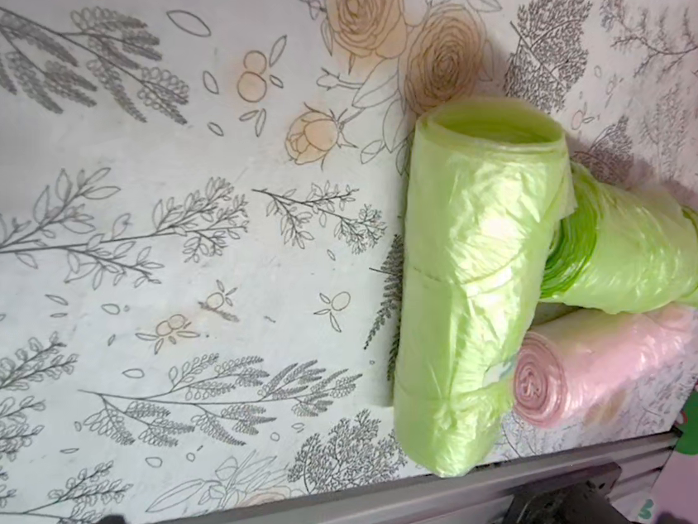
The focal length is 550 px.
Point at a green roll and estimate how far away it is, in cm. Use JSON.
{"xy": [490, 159], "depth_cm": 17.3}
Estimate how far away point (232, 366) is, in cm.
19.0
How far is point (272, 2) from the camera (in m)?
0.148
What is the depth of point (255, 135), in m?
0.160
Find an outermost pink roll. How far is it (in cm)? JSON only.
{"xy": [590, 353], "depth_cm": 30.2}
